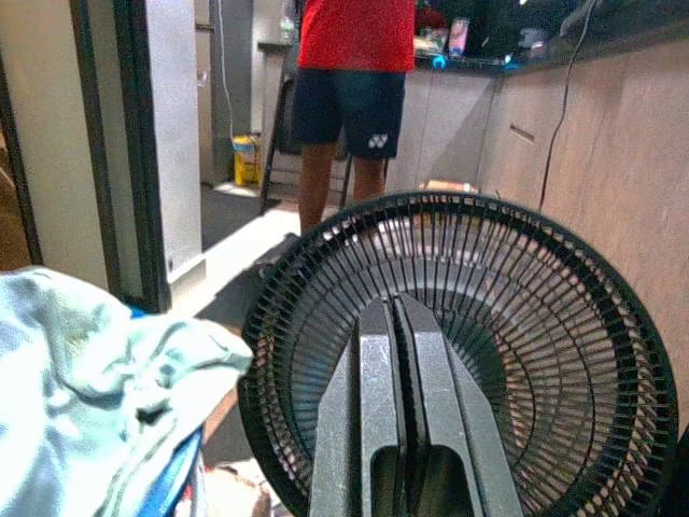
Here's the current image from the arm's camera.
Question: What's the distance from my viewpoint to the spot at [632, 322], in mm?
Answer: That's 303 mm.

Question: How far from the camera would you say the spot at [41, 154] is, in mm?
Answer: 1001 mm from the camera.

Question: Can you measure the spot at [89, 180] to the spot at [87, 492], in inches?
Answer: I get 37.2 in.

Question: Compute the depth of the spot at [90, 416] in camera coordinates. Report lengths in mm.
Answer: Roughly 236 mm from the viewpoint.

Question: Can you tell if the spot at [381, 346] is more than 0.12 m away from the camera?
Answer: no

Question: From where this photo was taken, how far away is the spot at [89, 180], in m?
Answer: 0.984 m or so.

